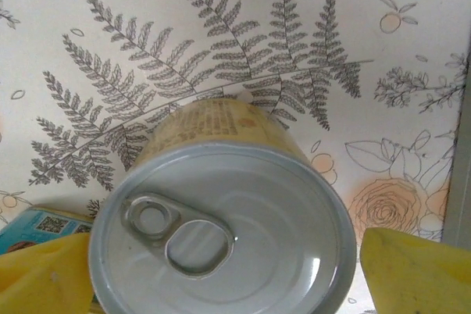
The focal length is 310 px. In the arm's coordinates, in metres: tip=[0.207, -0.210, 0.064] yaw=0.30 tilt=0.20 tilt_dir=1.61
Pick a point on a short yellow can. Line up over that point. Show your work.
Short yellow can: at (222, 236)
Where the gripper would land: (230, 245)
Gap right in the image ≈ -0.004 m
Gap up in the image ≈ 0.008 m
Image right, in the arm's axes = (cos(yaw), sin(yaw)) = (cos(0.30), sin(0.30)) = (0.955, 0.296)
Image up, in the arm's axes = (-sin(yaw), cos(yaw)) = (-0.296, 0.955)
Move = gap right × image right + gap up × image up = -0.004 × (0.955, 0.296) + 0.008 × (-0.296, 0.955) = (-0.006, 0.006) m
New position = tip + move = (0.207, -0.210) + (-0.006, 0.006) = (0.201, -0.204) m
Length of the move = √((-0.006)² + 0.006²) = 0.008 m
Lined up before the move (within 0.02 m)? 0.008 < 0.02, so yes
